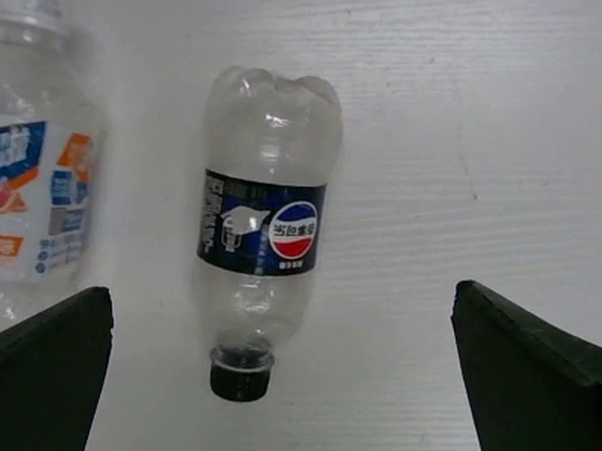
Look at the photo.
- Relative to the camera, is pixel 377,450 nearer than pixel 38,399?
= No.
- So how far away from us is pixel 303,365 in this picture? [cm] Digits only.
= 31.4
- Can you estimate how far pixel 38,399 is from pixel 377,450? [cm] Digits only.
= 24.3
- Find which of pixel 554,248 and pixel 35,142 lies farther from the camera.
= pixel 554,248
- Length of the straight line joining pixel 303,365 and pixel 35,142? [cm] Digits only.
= 17.1
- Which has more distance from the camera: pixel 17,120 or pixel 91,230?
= pixel 91,230
